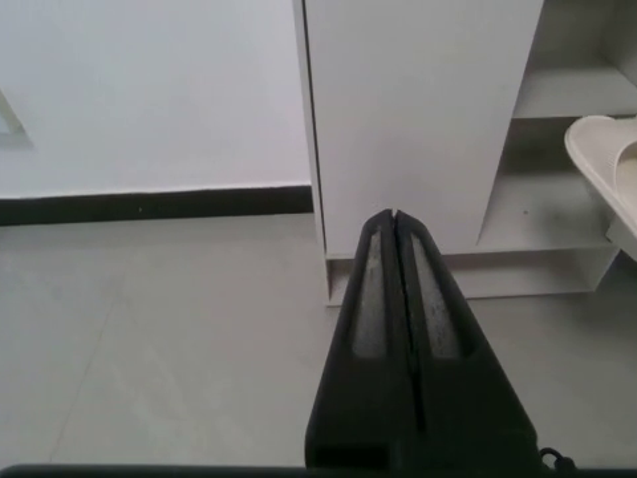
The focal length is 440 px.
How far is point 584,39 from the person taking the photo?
0.71 metres

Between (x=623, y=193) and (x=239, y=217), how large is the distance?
2.480ft

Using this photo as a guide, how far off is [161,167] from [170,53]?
24.0 cm

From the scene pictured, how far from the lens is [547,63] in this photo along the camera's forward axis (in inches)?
27.09

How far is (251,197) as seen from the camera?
949 millimetres

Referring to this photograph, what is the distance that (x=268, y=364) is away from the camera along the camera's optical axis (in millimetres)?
752

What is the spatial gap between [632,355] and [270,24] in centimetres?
85.0

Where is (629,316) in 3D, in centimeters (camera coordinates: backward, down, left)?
(-77.0, 14.9, -59.6)

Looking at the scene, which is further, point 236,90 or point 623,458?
point 236,90

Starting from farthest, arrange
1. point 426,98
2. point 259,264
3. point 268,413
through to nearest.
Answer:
point 259,264 → point 268,413 → point 426,98

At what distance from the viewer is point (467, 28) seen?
45.4cm

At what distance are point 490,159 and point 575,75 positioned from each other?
25.1 cm

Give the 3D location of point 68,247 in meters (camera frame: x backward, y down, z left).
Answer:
(-0.961, 0.019, 0.529)

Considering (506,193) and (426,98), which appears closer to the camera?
(426,98)

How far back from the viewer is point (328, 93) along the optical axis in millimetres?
505

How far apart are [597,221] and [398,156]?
0.44 meters

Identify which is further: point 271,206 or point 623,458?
point 271,206

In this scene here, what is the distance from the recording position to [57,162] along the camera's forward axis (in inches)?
35.70

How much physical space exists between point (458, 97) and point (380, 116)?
0.319 feet

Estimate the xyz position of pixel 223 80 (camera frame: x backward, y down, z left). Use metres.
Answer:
(-0.783, -0.280, 0.167)

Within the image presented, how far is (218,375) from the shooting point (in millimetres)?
745

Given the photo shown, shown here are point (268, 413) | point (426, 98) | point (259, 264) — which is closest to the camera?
point (426, 98)

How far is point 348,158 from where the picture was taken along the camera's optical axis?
22.42 inches
